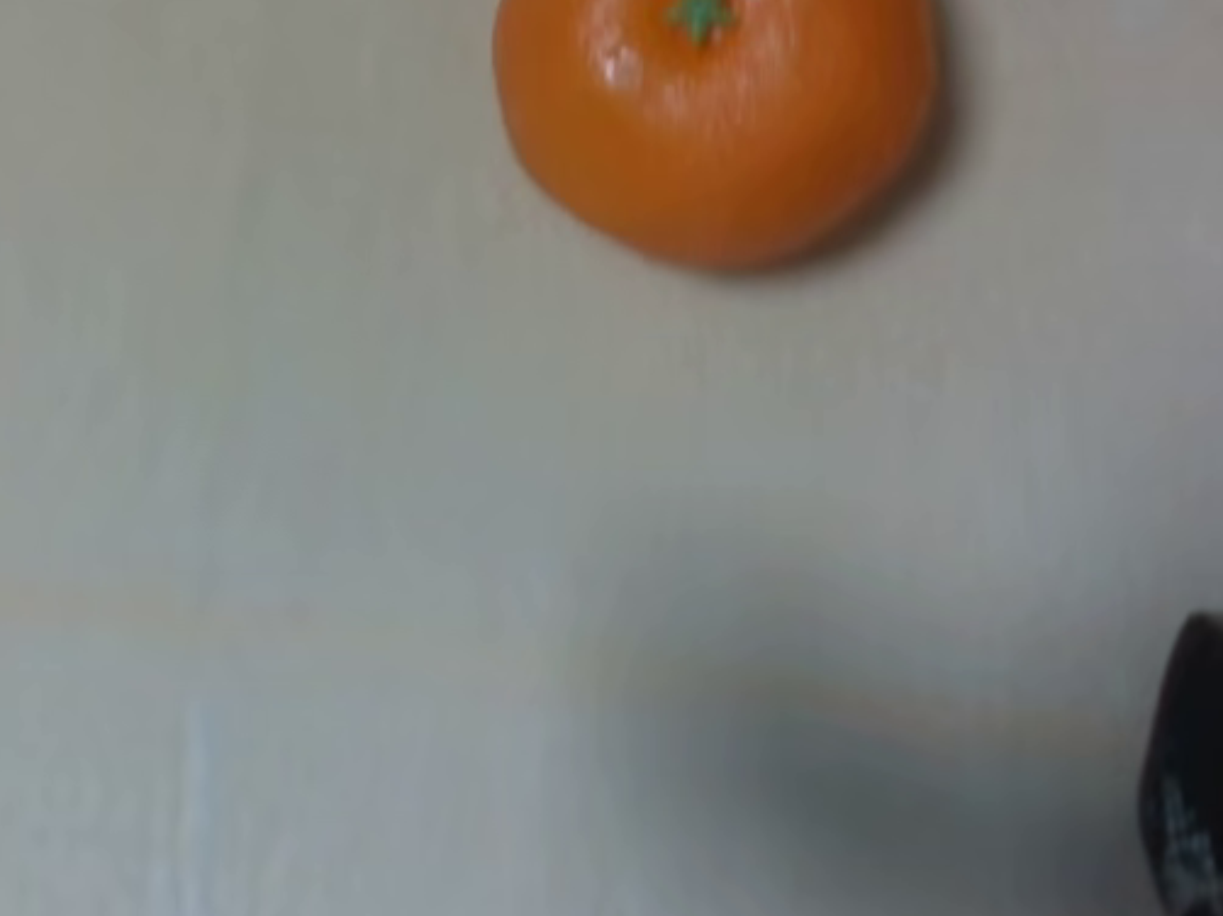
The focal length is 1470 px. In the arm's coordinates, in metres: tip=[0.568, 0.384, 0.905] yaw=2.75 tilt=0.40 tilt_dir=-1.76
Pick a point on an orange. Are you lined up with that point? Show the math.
Orange: at (717, 28)
Going straight down, the gripper lands at: (588, 506)
Gap right in the image ≈ 0.022 m
Gap up in the image ≈ 0.083 m
Image right, in the arm's axes = (cos(yaw), sin(yaw)) = (cos(2.75), sin(2.75)) = (-0.924, 0.382)
Image up, in the arm's axes = (-sin(yaw), cos(yaw)) = (-0.382, -0.924)
Move = gap right * image right + gap up * image up = 0.022 * (-0.924, 0.382) + 0.083 * (-0.382, -0.924) = (-0.052, -0.068) m
Target = tip + move = (0.568, 0.384) + (-0.052, -0.068) = (0.516, 0.316) m
Distance to move = sqrt((-0.052)^2 + (-0.068)^2) = 0.086 m
Lined up (within 0.02 m)? 0.086 >= 0.02, so no
